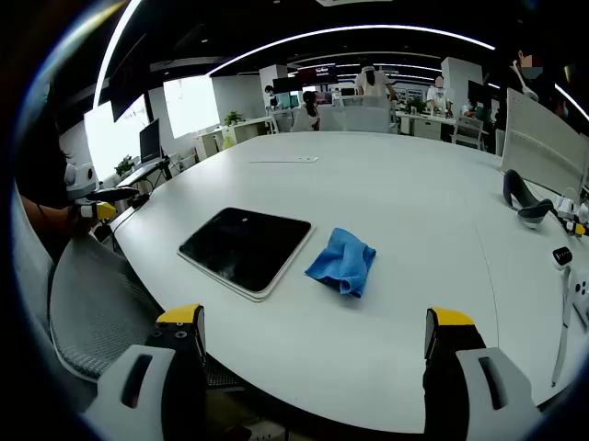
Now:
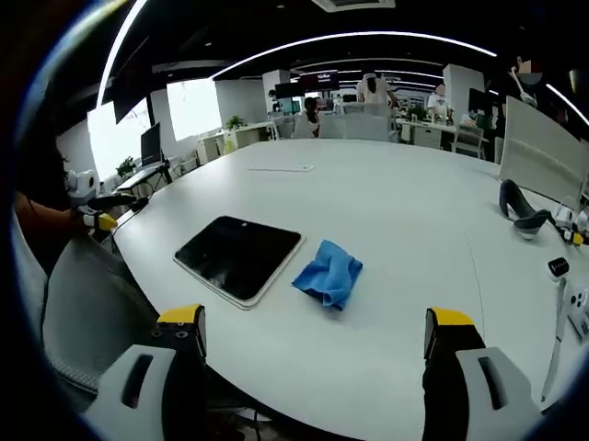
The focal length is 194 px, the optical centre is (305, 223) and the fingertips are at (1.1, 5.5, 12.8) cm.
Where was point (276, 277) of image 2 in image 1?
[288, 266]
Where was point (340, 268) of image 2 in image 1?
[355, 255]
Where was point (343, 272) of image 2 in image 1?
[358, 259]
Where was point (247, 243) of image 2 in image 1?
[254, 234]
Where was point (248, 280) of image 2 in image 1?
[259, 272]
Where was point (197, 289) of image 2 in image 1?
[204, 283]
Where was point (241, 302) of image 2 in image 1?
[252, 294]
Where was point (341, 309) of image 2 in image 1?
[360, 296]
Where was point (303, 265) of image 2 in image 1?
[316, 253]
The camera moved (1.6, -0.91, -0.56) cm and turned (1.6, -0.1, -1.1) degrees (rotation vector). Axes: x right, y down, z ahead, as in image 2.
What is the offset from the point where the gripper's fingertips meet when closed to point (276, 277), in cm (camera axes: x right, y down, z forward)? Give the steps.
In image 1: (288, 266)
Lens distortion: too large to triangulate
Depth ~ 26.9 cm
Right of the camera ~ -4.1 cm
Down from the camera ~ 7.7 cm
Offset = (right, down, depth) - fingertips = (-4.1, 7.7, 26.9) - (1.1, 5.5, 12.8) = (-5.2, 2.2, 14.1) cm
Between the fingers? no
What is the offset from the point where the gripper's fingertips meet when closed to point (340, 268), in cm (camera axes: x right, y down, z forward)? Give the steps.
In image 1: (355, 255)
Lens distortion: small
Without the rotation = (355, 255) rotated by (-1.6, 0.1, 1.1) degrees = (355, 262)
Disparity in x = 355 - 340 = 15 px
Pixels from centre = 355 - 305 = 50 px
Depth = (focal length * move right - pixels from centre * move ahead) / disparity = (194 * 1.6 - 50 * (-0.56)) / 15 = (310.4 - (-28)) / 15 = 338.4 / 15 = 22.6 cm
Right of the camera ~ 4.3 cm
Down from the camera ~ 5.3 cm
Offset = (right, down, depth) - fingertips = (4.3, 5.3, 22.6) - (1.1, 5.5, 12.8) = (3.2, -0.2, 9.8) cm
Between the fingers? no
